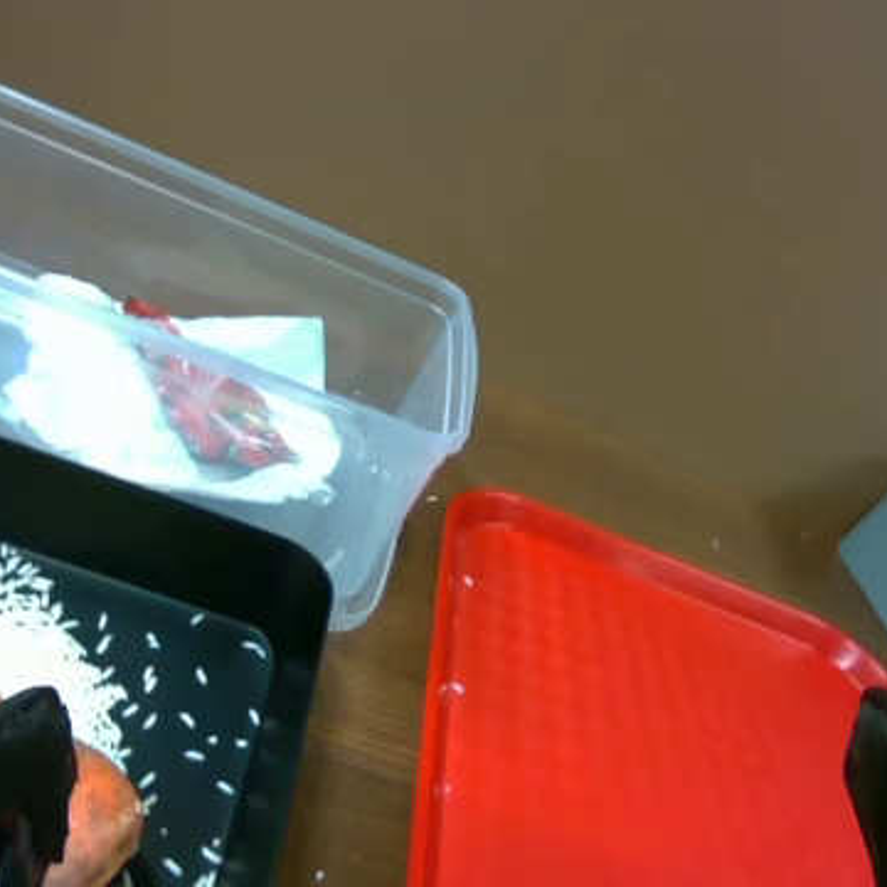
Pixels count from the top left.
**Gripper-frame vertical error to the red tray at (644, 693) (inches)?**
It's 8.3 in down.

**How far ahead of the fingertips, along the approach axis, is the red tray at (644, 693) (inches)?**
Close to 9.1 in.

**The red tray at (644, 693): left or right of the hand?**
Pretty sure it's right.

